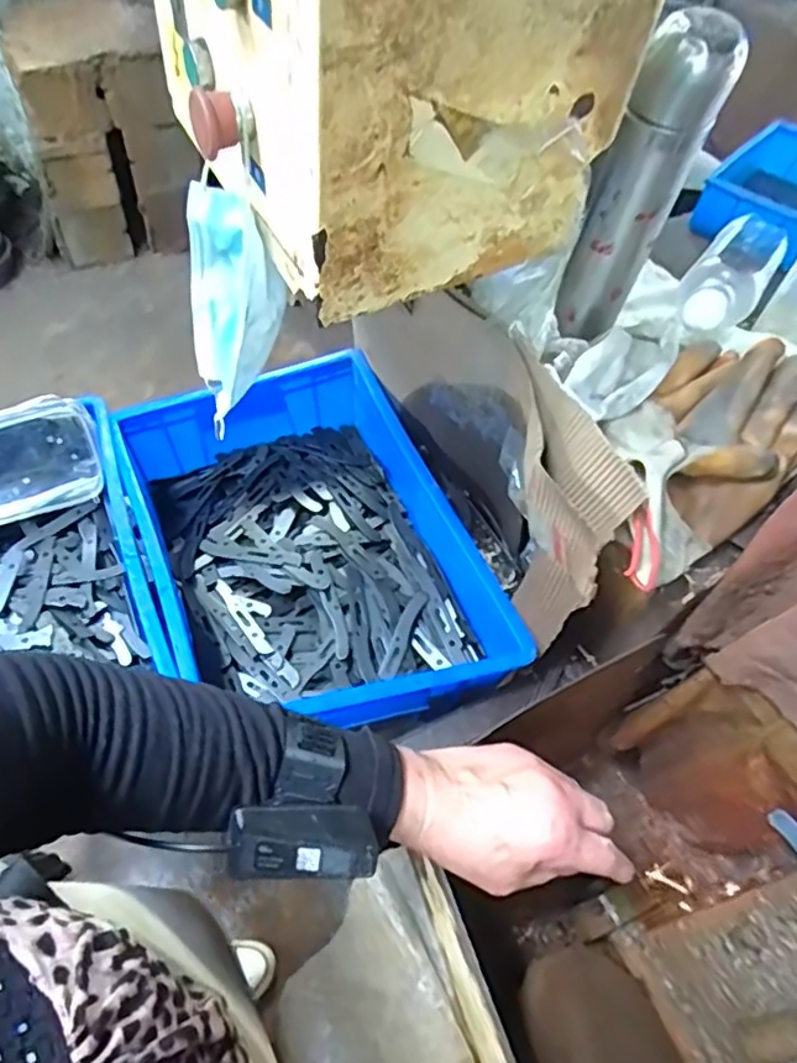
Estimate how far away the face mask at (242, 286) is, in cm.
52.5
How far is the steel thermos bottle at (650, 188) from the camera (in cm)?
52.2
